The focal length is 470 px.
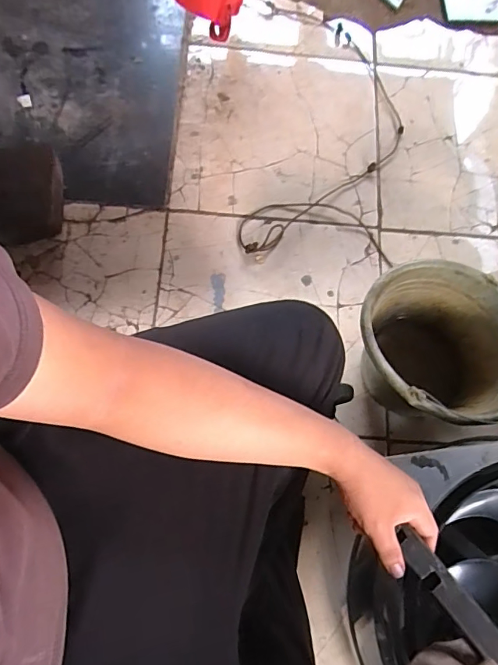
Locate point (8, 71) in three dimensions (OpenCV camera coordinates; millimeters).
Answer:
(-445, -481, 919)

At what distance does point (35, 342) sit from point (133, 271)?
530 mm

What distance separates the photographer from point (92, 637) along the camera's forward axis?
1.303ft

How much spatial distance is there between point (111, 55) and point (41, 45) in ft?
0.424

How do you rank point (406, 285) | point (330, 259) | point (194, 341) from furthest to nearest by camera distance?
point (330, 259) > point (406, 285) > point (194, 341)

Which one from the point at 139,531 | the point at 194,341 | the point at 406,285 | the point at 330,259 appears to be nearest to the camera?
the point at 139,531

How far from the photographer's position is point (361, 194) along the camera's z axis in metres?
0.883

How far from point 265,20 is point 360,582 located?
1.030 meters

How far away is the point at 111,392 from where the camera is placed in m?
0.387

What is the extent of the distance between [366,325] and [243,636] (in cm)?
40.6

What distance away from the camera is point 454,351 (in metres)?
0.762

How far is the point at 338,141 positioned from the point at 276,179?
0.460 ft

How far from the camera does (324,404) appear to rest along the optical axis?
52.5cm

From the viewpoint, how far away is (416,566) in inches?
17.90

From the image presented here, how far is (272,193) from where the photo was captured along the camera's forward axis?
2.892ft

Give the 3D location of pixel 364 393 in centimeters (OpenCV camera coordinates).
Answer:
(19.4, 10.4, 77.4)

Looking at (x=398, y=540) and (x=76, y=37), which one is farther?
(x=76, y=37)

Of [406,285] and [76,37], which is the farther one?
[76,37]

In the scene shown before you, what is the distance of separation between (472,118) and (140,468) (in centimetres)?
89.8

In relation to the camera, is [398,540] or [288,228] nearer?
[398,540]

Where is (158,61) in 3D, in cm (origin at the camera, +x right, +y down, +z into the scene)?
(-17.3, -52.0, 94.8)

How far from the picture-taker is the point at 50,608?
1.120 ft

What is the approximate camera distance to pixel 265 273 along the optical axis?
2.748 feet
